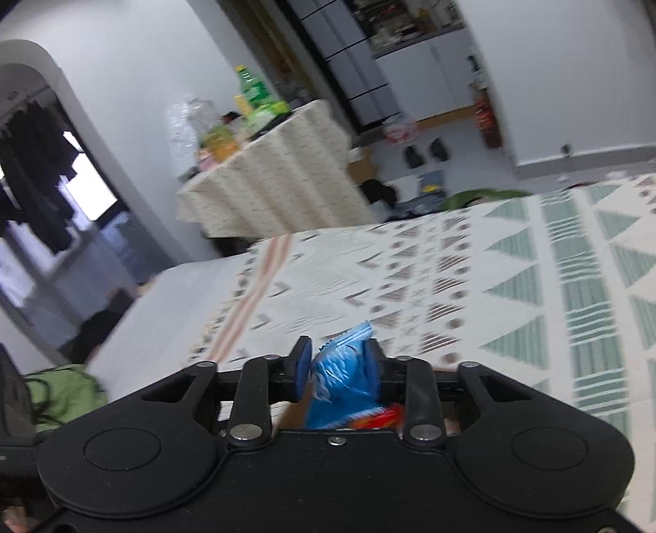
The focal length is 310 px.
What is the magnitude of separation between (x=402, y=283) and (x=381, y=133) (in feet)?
8.86

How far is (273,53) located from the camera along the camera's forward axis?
2610mm

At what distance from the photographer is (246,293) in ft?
2.18

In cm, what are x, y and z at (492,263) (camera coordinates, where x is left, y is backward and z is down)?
(-21.0, -37.4, -0.7)

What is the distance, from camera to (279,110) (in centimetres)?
78.5

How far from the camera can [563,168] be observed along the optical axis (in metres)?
1.05

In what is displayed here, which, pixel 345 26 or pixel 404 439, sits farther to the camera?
pixel 345 26

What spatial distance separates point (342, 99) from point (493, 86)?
7.388 feet

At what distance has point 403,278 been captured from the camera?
17.90 inches

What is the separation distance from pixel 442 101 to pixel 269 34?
195.6 centimetres

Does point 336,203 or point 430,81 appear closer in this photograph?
point 336,203

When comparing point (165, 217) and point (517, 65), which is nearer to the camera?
point (517, 65)

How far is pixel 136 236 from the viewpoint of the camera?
1.98m

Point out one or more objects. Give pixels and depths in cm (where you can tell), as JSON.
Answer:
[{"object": "blue snack packet", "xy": [344, 373], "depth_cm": 12.2}, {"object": "cloth-covered table", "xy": [279, 176], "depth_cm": 78.6}, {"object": "green bag", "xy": [61, 393]}]

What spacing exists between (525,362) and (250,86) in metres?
1.01

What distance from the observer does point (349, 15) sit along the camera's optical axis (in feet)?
7.21

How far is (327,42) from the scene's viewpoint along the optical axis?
2488 mm

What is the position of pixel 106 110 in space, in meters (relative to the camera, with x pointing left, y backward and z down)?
(1.226, -1.114, -0.846)
